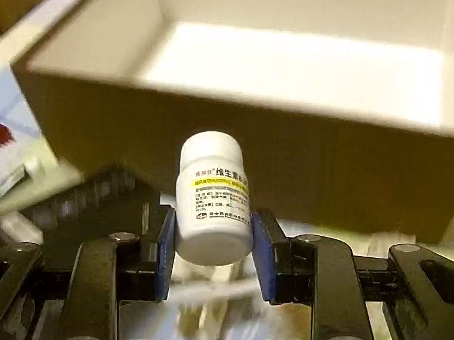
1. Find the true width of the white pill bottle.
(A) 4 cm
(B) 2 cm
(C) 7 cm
B
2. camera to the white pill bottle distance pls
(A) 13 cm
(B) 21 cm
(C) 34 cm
A
